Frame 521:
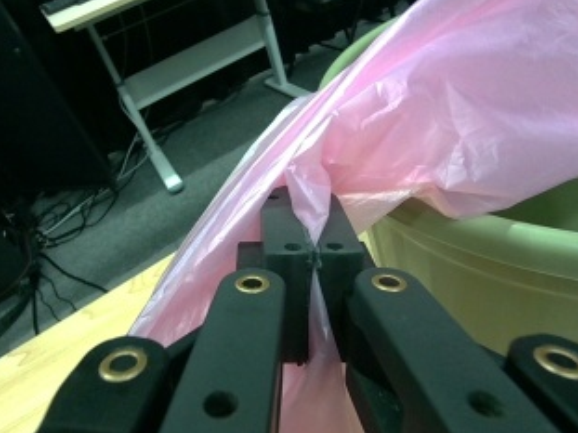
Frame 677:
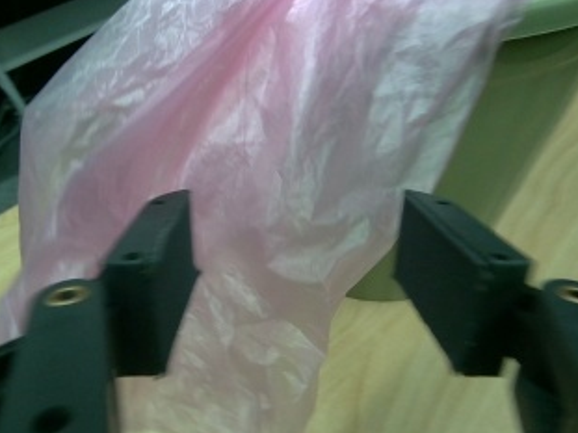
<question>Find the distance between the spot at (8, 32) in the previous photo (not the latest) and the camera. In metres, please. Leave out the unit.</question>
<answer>1.16</answer>
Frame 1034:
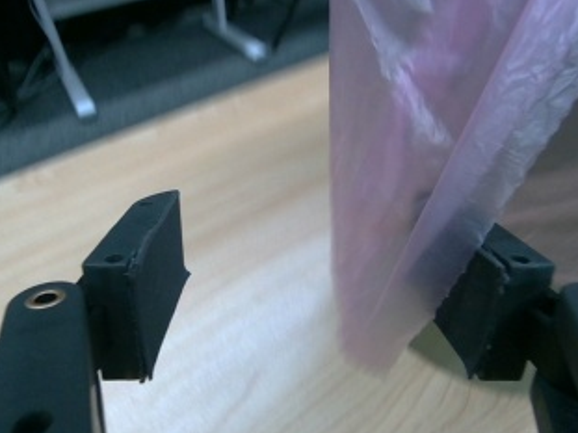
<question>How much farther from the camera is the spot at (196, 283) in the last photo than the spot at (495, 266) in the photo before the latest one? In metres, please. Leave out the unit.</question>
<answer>0.17</answer>
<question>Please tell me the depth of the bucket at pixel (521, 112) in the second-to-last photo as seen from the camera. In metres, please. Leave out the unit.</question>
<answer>0.16</answer>
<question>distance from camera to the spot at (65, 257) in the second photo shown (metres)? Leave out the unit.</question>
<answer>0.14</answer>
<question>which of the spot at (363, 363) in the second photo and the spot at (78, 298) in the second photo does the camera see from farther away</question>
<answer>spot at (363, 363) in the second photo</answer>
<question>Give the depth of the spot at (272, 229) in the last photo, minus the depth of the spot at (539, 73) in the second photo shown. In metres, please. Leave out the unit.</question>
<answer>0.13</answer>
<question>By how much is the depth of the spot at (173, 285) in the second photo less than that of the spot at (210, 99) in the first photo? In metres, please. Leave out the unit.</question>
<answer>2.10</answer>
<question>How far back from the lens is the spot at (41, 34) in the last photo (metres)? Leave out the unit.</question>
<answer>1.56</answer>
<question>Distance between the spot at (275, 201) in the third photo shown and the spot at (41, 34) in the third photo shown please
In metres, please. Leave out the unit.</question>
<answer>1.76</answer>
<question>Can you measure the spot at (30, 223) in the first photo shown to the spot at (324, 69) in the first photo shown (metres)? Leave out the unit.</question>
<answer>1.57</answer>
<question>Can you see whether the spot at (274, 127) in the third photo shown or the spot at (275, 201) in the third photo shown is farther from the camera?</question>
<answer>spot at (274, 127) in the third photo shown</answer>
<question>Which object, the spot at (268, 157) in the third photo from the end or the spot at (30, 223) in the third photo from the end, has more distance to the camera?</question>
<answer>spot at (30, 223) in the third photo from the end</answer>
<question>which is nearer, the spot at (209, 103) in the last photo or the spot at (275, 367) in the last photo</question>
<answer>spot at (275, 367) in the last photo</answer>
